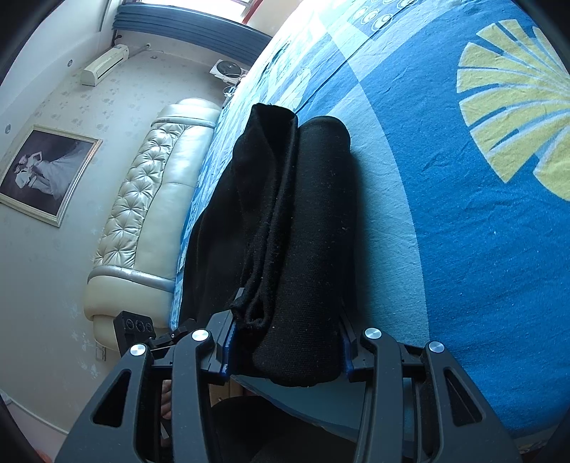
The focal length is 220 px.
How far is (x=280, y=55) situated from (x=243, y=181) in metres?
0.63

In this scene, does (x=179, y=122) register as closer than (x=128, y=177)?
No

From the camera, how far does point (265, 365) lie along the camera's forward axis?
0.08 m

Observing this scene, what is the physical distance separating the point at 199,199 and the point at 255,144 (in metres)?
0.97

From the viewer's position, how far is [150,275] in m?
0.97

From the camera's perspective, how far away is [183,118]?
1415mm

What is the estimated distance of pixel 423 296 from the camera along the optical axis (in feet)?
0.25

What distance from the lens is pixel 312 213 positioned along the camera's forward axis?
0.310 feet

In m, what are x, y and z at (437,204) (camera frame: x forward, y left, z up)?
(0.079, -0.066, 0.015)

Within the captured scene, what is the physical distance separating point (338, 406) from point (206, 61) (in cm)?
347.4

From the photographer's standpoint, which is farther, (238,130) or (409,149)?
(238,130)

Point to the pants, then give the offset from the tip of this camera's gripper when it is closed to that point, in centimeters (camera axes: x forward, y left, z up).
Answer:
(303, 232), offset (-3.5, -0.6, 3.9)

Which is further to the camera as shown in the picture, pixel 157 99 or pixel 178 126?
pixel 157 99

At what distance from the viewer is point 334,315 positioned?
0.270ft

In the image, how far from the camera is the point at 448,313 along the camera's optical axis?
63 mm

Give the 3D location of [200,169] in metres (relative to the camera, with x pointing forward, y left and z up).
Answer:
(1.341, 0.592, 0.466)

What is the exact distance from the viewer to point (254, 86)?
67.1 cm

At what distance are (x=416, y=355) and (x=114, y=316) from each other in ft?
4.24
